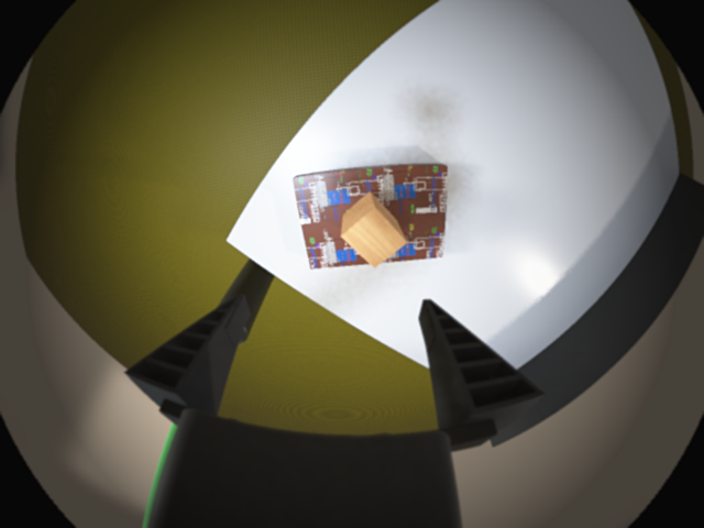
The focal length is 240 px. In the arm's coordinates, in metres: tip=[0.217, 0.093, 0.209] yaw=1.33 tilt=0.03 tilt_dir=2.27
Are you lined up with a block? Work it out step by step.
Block: at (372, 230)
Spot straight below the gripper: (344, 193)
Error right in the picture ≈ 0.030 m
Error up in the picture ≈ -0.022 m
Picture right, in the arm's axes = (cos(yaw), sin(yaw)) = (cos(1.33), sin(1.33)) = (0.238, 0.971)
Picture up, in the arm's axes = (-sin(yaw), cos(yaw)) = (-0.971, 0.238)
Move = error right × picture right + error up × picture up = 0.030 × (0.238, 0.971) + (-0.022) × (-0.971, 0.238) = (0.029, 0.024) m
Target = tip + move = (0.217, 0.093) + (0.029, 0.024) = (0.246, 0.117) m
Length of the move = √(0.029² + 0.024²) = 0.038 m
Lined up (within 0.02 m)? 0.038 ≥ 0.02, so no
